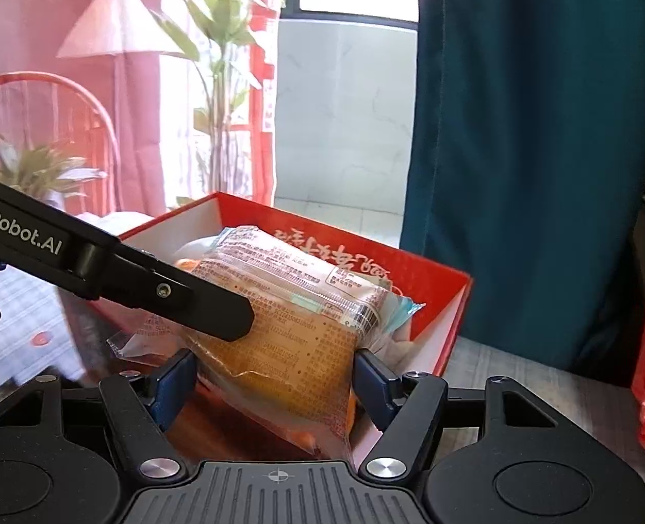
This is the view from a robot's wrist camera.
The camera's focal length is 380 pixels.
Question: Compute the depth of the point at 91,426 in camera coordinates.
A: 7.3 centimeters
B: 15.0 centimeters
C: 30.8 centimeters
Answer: A

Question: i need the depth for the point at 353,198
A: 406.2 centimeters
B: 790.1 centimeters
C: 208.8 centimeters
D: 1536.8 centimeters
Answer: C

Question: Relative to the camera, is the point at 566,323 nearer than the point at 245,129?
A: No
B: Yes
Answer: B

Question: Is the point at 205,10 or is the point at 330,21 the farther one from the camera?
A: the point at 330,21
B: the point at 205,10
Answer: A

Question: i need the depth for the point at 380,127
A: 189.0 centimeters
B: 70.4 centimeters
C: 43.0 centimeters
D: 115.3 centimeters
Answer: A

